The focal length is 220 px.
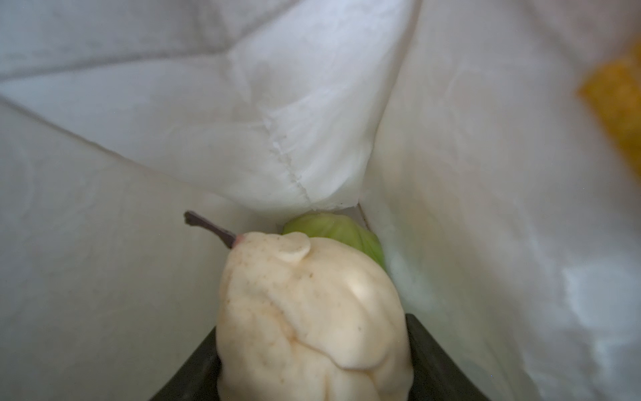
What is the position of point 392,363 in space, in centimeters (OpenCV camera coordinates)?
(2.2, 4.4, 6.5)

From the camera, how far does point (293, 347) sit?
0.058 metres

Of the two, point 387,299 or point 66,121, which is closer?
point 66,121

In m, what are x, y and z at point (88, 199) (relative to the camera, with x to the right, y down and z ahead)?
(-0.064, -0.001, 0.062)

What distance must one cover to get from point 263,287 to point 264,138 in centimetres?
4.1

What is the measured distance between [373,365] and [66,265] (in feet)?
0.286

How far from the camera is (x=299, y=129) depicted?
0.068 meters

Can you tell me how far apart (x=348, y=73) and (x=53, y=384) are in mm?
114

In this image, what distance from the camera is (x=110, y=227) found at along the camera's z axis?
0.068 meters

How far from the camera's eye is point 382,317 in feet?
0.222

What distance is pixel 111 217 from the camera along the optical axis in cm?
6.8

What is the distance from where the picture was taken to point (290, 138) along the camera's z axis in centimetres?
7.0

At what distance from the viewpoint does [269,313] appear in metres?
0.061

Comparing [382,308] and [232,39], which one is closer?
[232,39]

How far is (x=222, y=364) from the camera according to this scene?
0.062 m

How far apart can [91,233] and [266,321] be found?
0.056 meters
